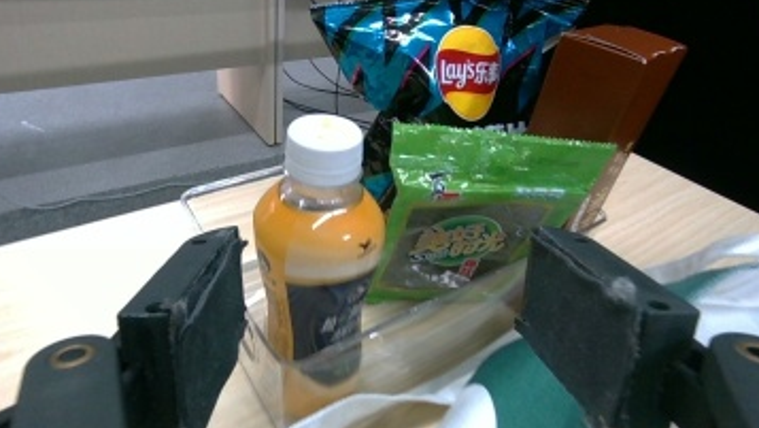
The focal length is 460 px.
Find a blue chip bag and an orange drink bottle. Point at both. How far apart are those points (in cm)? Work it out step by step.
Blue chip bag: pixel (451, 60), depth ≈ 27.5 cm
Orange drink bottle: pixel (317, 254), depth ≈ 18.6 cm
Gap in the image plane ≈ 13.2 cm
Depth gap = 27.5 - 18.6 = 8.9 cm
Total distance = sqrt(gap in the image plane^2 + depth gap^2) = sqrt(13.2^2 + 8.9^2) = 15.9 cm
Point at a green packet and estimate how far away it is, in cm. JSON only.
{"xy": [487, 218], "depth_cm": 26.1}
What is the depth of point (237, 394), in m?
0.28
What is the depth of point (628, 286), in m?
0.07
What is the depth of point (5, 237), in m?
1.29
